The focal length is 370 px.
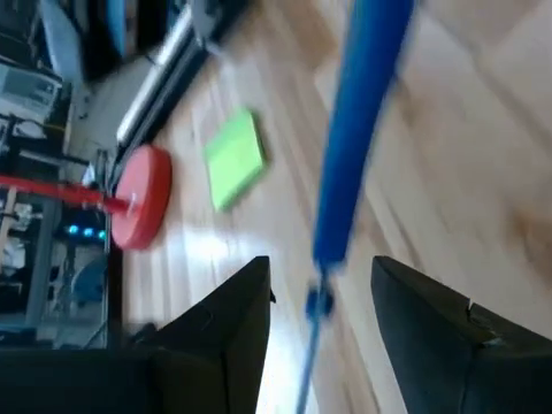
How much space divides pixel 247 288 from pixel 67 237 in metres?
4.013

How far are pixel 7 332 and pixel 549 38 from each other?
12.545ft

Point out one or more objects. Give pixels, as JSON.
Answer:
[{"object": "scissors", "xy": [352, 148]}]

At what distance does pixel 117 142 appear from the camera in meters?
0.680

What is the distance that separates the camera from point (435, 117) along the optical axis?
20.3 centimetres

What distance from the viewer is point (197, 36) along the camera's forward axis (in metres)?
0.473

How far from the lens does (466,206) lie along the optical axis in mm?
179

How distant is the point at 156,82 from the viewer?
1.905 feet

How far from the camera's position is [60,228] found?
3.445 meters

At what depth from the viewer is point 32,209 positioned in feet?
11.618

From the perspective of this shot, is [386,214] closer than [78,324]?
Yes

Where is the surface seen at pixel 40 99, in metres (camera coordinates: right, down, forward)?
(-2.715, -1.242, 4.423)

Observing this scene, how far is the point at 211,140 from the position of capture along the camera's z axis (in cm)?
42.4

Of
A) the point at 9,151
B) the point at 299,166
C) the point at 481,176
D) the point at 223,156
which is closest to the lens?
the point at 481,176

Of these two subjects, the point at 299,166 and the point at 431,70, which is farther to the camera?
the point at 299,166

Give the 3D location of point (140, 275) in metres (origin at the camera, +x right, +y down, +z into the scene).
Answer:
(-0.178, 0.091, 0.501)

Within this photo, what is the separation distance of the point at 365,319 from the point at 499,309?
0.074 metres

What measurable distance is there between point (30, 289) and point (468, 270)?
3839 millimetres
